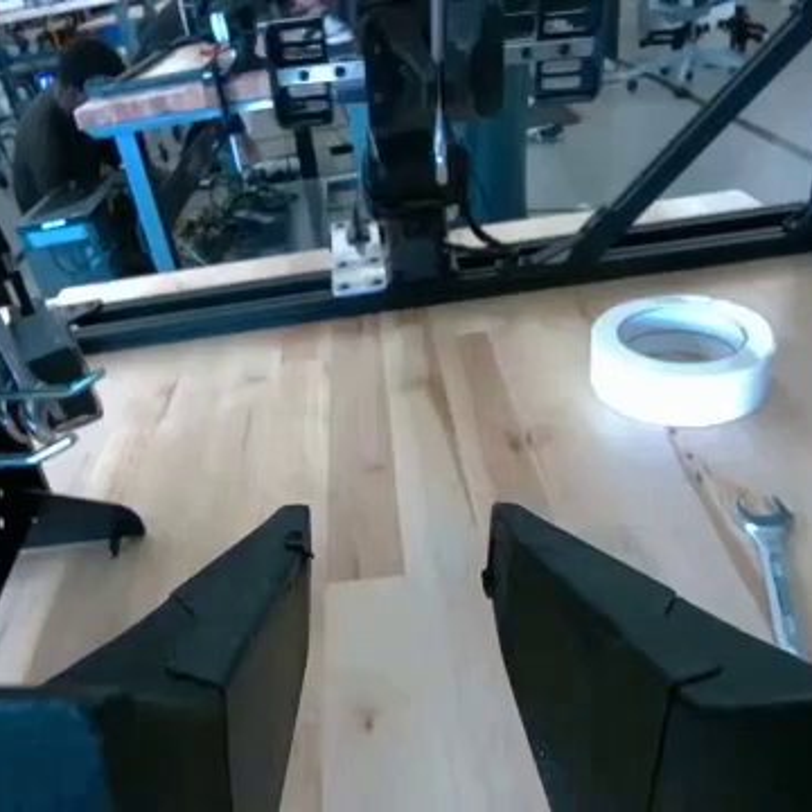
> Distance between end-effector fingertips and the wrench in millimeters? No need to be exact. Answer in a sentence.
The wrench is 347 mm away.
